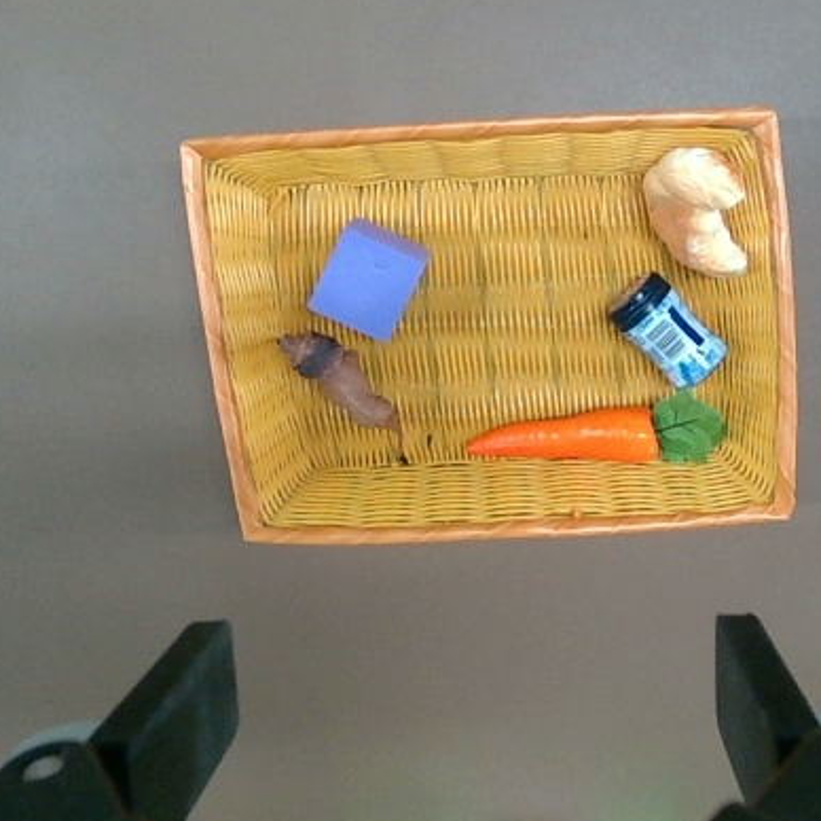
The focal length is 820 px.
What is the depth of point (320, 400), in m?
0.614
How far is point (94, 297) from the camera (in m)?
0.612
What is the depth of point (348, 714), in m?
0.661
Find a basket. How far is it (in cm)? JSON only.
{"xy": [530, 216], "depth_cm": 59.4}
